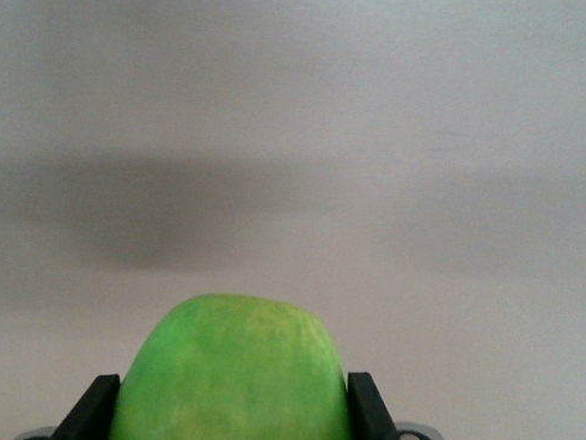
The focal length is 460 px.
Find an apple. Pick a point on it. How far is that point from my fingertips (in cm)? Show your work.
Where the fingertips would meet: at (234, 387), depth ≈ 16.4 cm
Apple: at (231, 415), depth ≈ 11.8 cm
Forward = object depth - fingertip depth = 11.8 - 16.4 = -4.6 cm
Right of the fingertips ≈ 0.2 cm
Down from the fingertips ≈ -1.0 cm
Straight-line distance = √(forward² + right² + down²) = √((-4.6)² + 0.2² + (-1.0)²) = 4.7 cm
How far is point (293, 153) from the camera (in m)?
0.298
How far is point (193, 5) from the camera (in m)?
0.254
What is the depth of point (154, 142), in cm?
29.3
